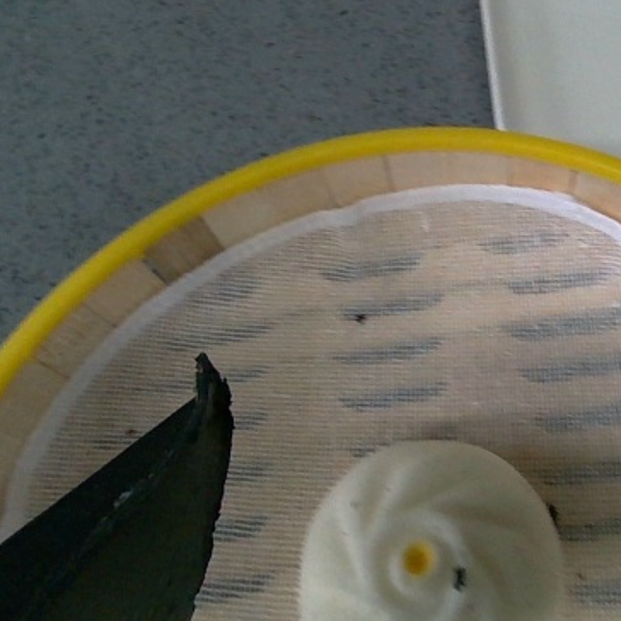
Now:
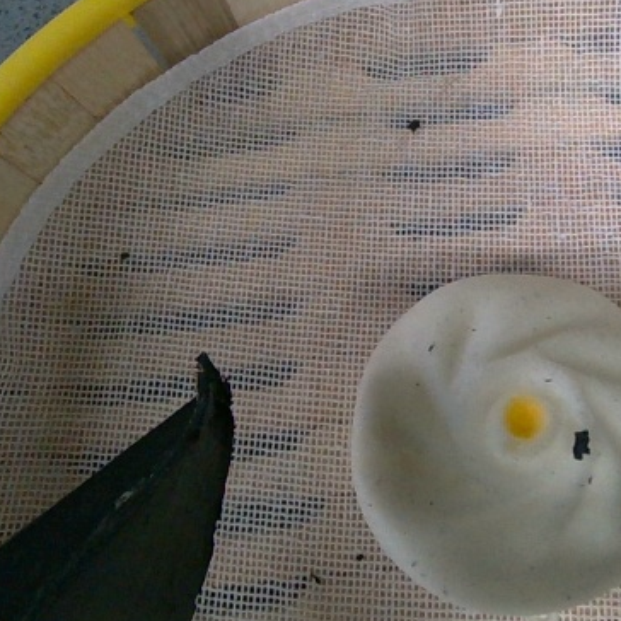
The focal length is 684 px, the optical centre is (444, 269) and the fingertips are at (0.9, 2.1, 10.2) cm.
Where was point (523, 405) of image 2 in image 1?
[418, 549]
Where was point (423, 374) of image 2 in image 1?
[348, 526]
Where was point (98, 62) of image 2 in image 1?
[116, 286]
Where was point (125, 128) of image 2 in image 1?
[136, 331]
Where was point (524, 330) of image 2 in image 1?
[424, 489]
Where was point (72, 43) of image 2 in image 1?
[96, 277]
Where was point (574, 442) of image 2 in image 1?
[454, 577]
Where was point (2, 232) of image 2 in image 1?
[37, 420]
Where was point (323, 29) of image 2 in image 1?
[290, 246]
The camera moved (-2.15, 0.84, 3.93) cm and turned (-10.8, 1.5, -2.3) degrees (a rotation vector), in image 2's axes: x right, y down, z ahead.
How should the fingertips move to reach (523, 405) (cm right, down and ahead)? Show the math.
Match in image 1: (418, 549)
Lens distortion: small
Without the rotation = (418, 549) rotated by (10.8, -1.5, 2.3) degrees = (394, 406)
Disparity in x = 394 - 523 = -129 px
Pixels from centre = 394 - 444 = -50 px
Depth = (focal length * move right - pixels from centre * move ahead) / disparity = (684 * (-2.15) - (-50) * 3.93) / (-129) = (-1470.6 - (-196.5)) / (-129) = -1274.1 / (-129) = 9.9 cm
Right of the camera = (x - centre x) * depth / focal length = (523 - 444) * 9.9 / 684 = 1.1 cm
Down from the camera = (y - centre y) * depth / focal length = (405 - 269) * 9.9 / 684 = 2.0 cm
Offset = (right, down, depth) - fingertips = (1.1, 2.0, 9.9) - (0.9, 2.1, 10.2) = (0.2, -0.1, -0.3) cm
Between the fingers? yes
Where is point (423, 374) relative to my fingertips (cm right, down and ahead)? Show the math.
Match in image 1: (348, 526)
Lens distortion: small
Without the rotation = (348, 526) rotated by (10.8, -1.5, 2.3) degrees = (328, 384)
Disparity in x = 328 - 423 = -95 px
Pixels from centre = 328 - 444 = -116 px
Depth = (focal length * move right - pixels from centre * move ahead) / disparity = (684 * (-2.15) - (-116) * 3.93) / (-95) = (-1470.6 - (-455.88)) / (-95) = -1014.72 / (-95) = 10.7 cm
Right of the camera = (x - centre x) * depth / focal length = (423 - 444) * 10.7 / 684 = -0.3 cm
Down from the camera = (y - centre y) * depth / focal length = (374 - 269) * 10.7 / 684 = 1.6 cm
Offset = (right, down, depth) - fingertips = (-0.3, 1.6, 10.7) - (0.9, 2.1, 10.2) = (-1.2, -0.5, 0.5) cm
Between the fingers? maybe
